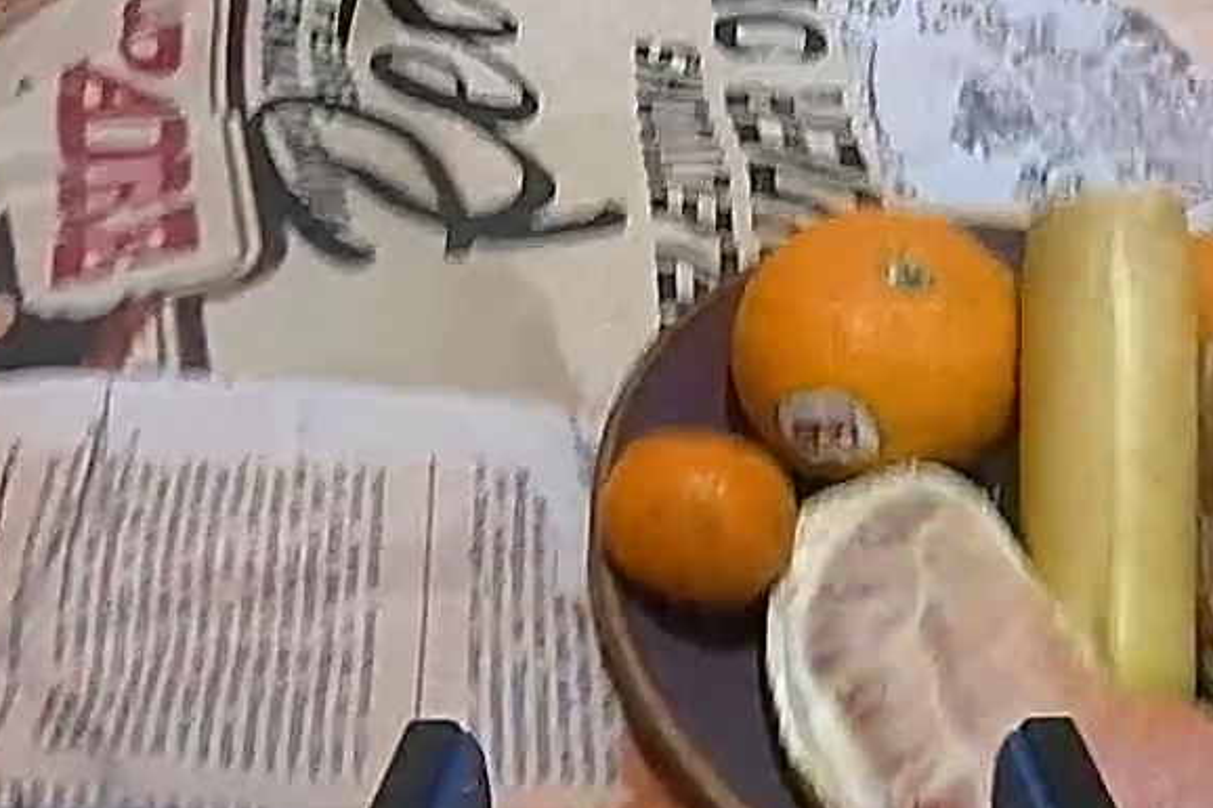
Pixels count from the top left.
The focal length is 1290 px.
1. If the robot shifts sideways to the camera's right, does it go away from or toward the newsprint-patterned cloth at (11,546)?
[A] away from
[B] toward
[A] away from
2. The newsprint-patterned cloth at (11,546) gets reached by a sideways scan starting at the image centre if the scan goes which way, right or left?
[A] right
[B] left
[B] left
